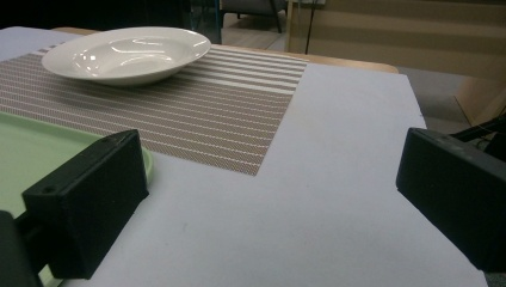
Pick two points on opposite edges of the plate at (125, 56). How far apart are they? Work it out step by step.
True span ≈ 19.7 cm
Edge pixels: (42, 62), (206, 52)
Span in pixels = √((206 − 42)² + (62 − 52)²) = 164 px
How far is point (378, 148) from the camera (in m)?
0.24
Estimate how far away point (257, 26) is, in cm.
347.4
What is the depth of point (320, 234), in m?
0.17
